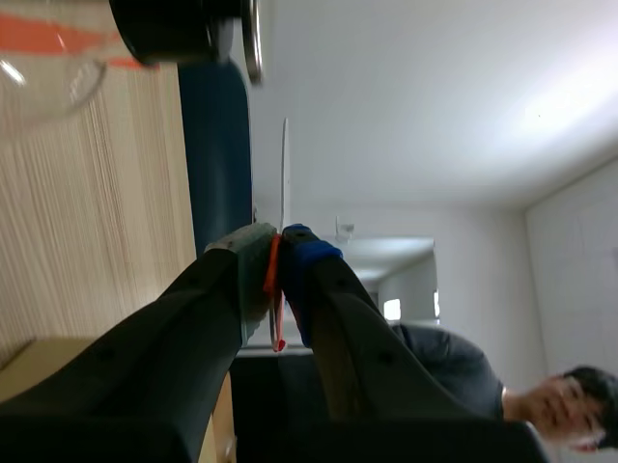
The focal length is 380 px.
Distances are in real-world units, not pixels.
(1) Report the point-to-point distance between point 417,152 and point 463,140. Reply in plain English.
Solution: Around 0.24 m, point to point.
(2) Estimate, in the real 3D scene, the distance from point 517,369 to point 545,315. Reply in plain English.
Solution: roughly 0.42 m
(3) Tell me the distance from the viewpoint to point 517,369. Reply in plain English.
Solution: Estimated at 2.55 m.
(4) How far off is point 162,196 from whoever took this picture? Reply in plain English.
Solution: 0.43 m or so.
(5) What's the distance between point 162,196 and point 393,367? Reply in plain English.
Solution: Around 0.41 m, point to point.
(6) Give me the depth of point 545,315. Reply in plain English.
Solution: About 2.55 m.
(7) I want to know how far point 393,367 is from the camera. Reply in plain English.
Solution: 0.06 m from the camera.
